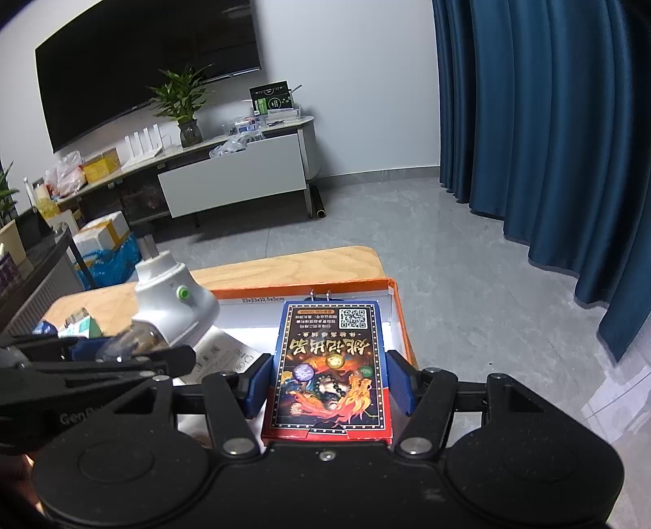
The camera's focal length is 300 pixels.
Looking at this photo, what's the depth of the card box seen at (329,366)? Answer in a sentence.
Relative to the camera, the card box seen at (329,366) sits at a depth of 131 millimetres.
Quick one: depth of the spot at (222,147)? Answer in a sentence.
Measured from the camera, the spot at (222,147) is 1077 millimetres away.
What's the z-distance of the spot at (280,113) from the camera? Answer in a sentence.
The estimated depth of the spot at (280,113) from the camera is 1220 millimetres.
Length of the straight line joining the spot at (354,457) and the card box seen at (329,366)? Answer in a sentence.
A straight line from the spot at (354,457) to the card box seen at (329,366) would be 77 millimetres long.
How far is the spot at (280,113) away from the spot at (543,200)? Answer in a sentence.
The segment joining the spot at (280,113) and the spot at (543,200) has a length of 1144 millimetres.
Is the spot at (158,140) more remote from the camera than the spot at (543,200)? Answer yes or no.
yes
